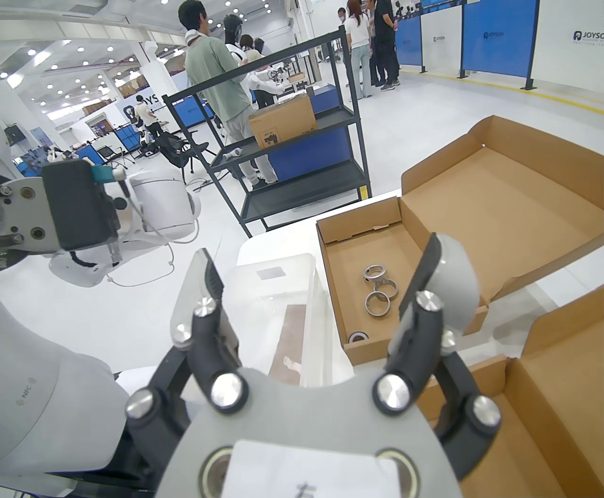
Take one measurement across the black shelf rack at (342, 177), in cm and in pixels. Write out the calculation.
Real size ~ 74.7 cm
Edges: (252, 62), (307, 203)
Apparent size = sqrt((307 - 252)**2 + (203 - 62)**2) = 151 px
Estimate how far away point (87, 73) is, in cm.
494.8
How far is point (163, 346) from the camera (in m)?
1.40
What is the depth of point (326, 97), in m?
1.50
